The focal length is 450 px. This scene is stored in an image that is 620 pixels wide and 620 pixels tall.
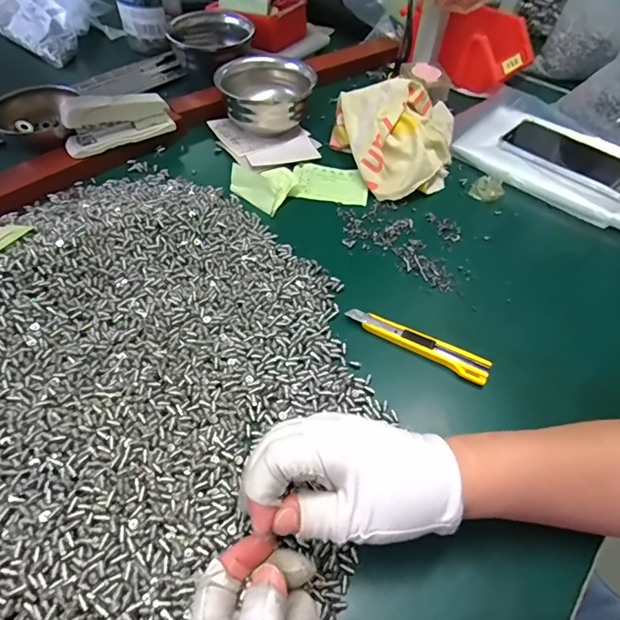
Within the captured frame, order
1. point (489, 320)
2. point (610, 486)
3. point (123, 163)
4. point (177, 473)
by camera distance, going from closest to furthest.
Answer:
1. point (610, 486)
2. point (177, 473)
3. point (489, 320)
4. point (123, 163)

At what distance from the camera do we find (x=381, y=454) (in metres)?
0.245

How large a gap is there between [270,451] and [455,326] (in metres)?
0.253

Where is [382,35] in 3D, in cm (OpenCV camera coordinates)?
(12.2, -45.9, 75.0)

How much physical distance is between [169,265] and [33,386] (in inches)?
6.11

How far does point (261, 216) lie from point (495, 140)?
12.63 inches

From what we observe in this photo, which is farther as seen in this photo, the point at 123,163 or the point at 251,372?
the point at 123,163

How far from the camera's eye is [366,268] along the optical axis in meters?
0.454

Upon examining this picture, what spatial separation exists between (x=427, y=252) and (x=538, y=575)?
297mm

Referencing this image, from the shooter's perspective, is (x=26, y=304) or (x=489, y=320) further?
(x=489, y=320)

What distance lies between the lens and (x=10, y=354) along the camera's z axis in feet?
1.197

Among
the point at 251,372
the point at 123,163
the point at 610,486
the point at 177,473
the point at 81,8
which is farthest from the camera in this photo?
the point at 81,8

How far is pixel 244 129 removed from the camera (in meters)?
0.592

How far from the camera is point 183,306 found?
400 mm

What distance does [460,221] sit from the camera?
0.503m

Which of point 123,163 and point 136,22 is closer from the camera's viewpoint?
point 123,163

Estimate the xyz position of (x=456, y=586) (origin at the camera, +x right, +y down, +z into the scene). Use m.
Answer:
(0.093, 0.174, 0.283)

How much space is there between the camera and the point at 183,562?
0.277 metres

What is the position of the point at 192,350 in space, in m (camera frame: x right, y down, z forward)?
(-0.100, 0.034, 0.380)

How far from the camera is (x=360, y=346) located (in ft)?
1.297

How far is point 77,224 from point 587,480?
1.500 feet

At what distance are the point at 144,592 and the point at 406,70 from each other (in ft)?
2.073

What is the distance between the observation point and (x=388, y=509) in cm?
23.6
